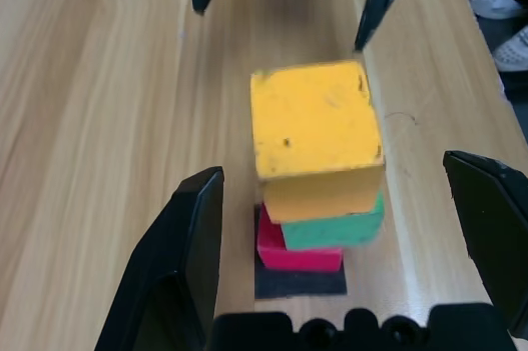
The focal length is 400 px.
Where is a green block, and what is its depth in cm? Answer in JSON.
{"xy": [350, 230], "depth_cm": 15.9}
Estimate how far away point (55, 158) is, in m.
0.258
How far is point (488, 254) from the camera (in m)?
0.097
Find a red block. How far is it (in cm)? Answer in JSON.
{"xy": [277, 257], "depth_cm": 19.3}
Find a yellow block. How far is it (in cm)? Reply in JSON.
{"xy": [317, 134], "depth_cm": 11.7}
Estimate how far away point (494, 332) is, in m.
0.059
